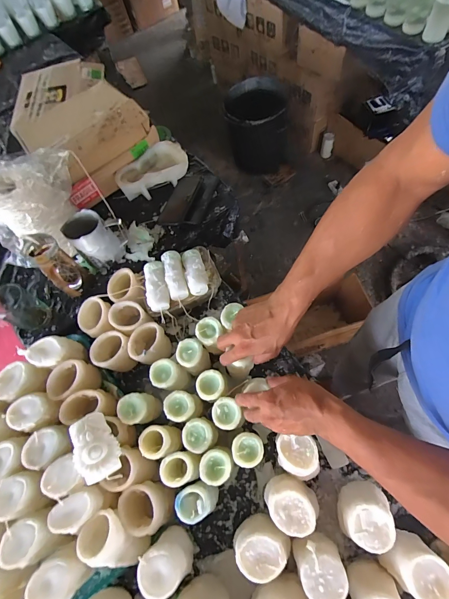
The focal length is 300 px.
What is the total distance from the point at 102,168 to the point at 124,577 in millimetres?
837

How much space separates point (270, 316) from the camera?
455 mm

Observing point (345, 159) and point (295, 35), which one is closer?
point (295, 35)

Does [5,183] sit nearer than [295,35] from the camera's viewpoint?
Yes

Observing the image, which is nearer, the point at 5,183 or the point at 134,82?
the point at 5,183

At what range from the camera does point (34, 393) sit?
554mm

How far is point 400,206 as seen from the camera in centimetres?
37.3

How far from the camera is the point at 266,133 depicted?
1506 millimetres

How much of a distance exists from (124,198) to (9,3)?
95.4 cm

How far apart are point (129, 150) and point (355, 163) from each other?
4.314ft

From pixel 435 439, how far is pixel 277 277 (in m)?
1.029

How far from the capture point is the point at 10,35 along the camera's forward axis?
1.134m

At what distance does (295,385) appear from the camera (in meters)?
0.430

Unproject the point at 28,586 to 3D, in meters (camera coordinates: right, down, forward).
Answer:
(-0.278, 0.408, 0.422)

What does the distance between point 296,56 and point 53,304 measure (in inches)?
61.02

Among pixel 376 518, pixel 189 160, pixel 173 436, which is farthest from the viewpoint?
pixel 189 160

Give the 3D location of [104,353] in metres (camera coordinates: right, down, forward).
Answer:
(-0.239, 0.109, 0.606)

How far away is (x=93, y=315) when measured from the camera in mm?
624

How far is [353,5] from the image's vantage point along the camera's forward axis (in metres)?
1.107

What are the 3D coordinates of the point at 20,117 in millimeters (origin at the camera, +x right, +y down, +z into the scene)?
(-562, -502, 869)

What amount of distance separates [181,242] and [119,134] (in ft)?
0.867

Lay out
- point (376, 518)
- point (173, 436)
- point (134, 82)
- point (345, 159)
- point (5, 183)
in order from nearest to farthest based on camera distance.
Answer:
point (376, 518) < point (173, 436) < point (5, 183) < point (345, 159) < point (134, 82)

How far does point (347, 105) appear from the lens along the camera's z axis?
155.4 cm
